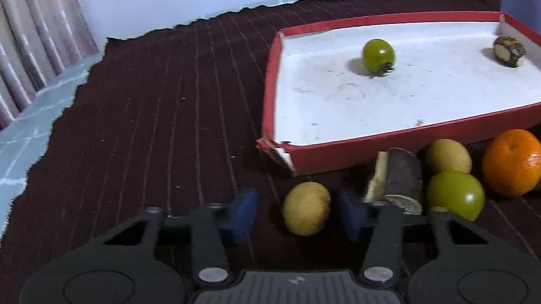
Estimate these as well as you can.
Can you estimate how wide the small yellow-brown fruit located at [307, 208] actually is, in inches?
0.9 inches
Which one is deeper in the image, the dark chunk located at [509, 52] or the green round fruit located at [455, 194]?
The dark chunk
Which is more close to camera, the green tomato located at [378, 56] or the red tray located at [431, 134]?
The red tray
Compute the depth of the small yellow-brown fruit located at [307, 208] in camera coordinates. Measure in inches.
5.2 inches
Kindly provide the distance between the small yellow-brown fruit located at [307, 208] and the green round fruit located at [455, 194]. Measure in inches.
3.0 inches
